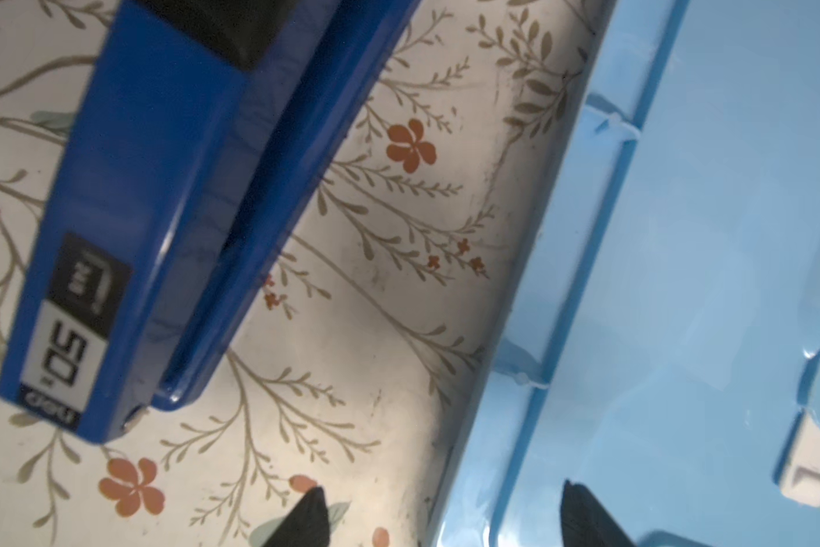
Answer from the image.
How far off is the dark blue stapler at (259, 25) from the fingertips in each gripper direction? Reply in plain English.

To bring the fingertips to the dark blue stapler, the gripper must move 29 millimetres to the left, 94 millimetres up and 14 millimetres forward.

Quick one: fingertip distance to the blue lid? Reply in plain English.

The gap between the jaw tips and the blue lid is about 123 millimetres.

